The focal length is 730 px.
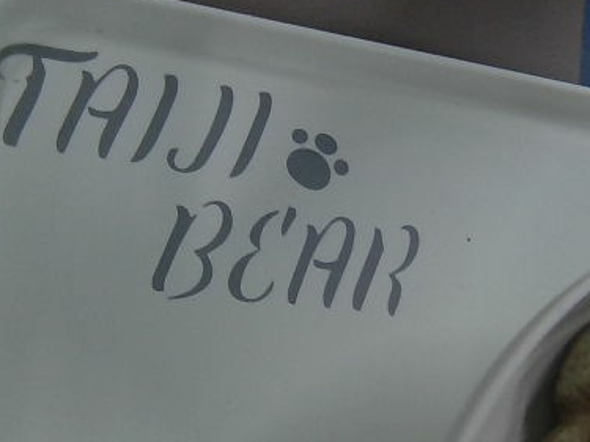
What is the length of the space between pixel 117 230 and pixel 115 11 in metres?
0.06

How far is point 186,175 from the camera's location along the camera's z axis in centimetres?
21.0

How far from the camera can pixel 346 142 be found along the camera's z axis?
224mm

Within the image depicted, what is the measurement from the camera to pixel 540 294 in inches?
9.05

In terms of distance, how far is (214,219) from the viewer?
210 mm

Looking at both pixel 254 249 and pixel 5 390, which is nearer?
pixel 5 390

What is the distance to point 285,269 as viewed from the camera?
212mm

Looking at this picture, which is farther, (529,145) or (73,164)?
(529,145)

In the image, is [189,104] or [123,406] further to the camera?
[189,104]

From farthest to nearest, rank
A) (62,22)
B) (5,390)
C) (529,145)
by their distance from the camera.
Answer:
(529,145) → (62,22) → (5,390)

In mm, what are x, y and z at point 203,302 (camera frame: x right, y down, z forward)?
(-25, 23, 204)

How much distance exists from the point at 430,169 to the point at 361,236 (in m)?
0.03

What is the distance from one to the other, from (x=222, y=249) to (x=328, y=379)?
0.05 metres

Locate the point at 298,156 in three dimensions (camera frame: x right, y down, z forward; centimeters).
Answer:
(0.1, -1.9, 21.9)

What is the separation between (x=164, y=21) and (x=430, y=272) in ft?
0.35

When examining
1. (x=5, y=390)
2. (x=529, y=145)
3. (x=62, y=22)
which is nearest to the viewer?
(x=5, y=390)

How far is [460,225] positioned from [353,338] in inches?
1.99

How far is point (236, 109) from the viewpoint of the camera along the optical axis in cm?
21.8

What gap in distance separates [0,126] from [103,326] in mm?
59

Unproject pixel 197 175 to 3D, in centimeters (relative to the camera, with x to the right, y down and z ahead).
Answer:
(-2.7, -1.3, 21.1)

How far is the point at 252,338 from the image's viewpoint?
20.5cm

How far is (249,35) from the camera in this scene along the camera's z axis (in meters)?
0.22

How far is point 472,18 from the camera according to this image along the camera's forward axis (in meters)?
0.24
